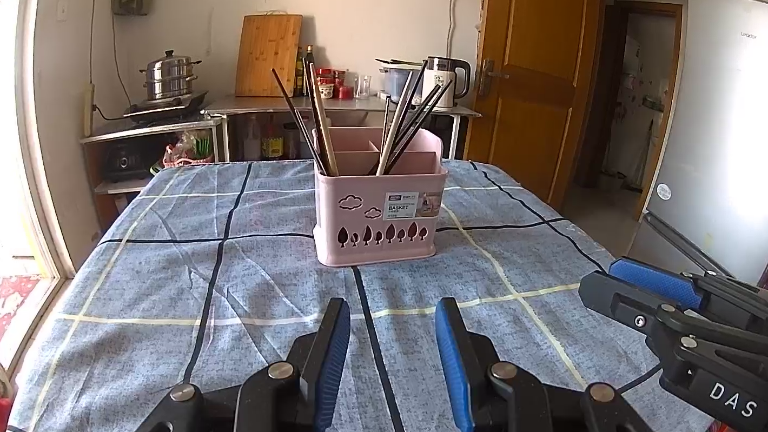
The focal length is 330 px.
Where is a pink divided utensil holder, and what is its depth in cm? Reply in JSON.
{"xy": [370, 219], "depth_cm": 36.8}
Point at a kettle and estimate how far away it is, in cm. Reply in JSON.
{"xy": [439, 71], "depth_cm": 130.3}
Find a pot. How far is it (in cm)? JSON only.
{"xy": [169, 75], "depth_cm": 109.3}
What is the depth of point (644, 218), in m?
0.87
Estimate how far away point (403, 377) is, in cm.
24.9
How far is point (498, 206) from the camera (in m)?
0.56
